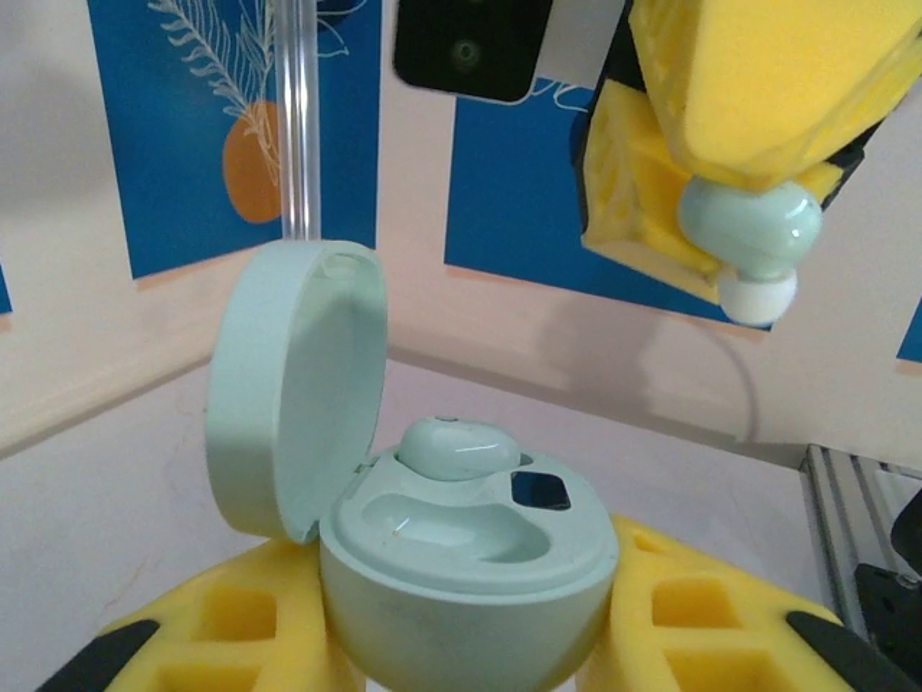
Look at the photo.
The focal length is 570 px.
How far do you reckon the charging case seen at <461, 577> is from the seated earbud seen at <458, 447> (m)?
0.033 meters
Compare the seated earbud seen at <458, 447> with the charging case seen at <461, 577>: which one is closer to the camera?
the charging case
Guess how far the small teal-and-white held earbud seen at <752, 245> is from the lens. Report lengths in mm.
86 millimeters
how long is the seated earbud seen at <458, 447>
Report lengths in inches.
0.8 inches
